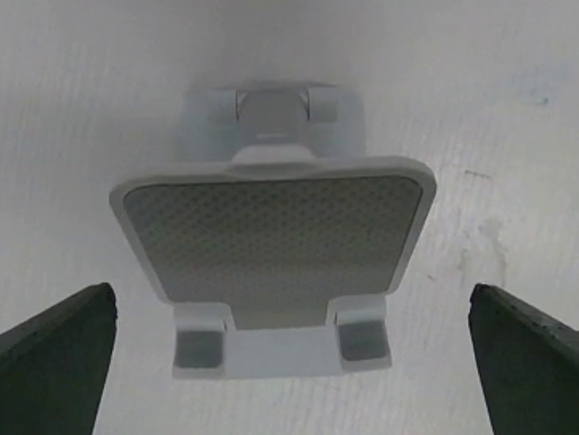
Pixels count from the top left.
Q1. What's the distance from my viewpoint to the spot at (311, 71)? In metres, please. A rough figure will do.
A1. 0.23 m

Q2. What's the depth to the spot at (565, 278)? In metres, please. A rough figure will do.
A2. 0.25 m

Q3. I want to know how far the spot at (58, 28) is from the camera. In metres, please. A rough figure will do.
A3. 0.23 m

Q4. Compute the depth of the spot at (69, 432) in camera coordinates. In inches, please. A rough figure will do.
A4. 5 in

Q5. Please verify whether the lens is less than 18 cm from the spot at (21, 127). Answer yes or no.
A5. No

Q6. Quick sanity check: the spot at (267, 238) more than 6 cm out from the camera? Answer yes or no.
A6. Yes

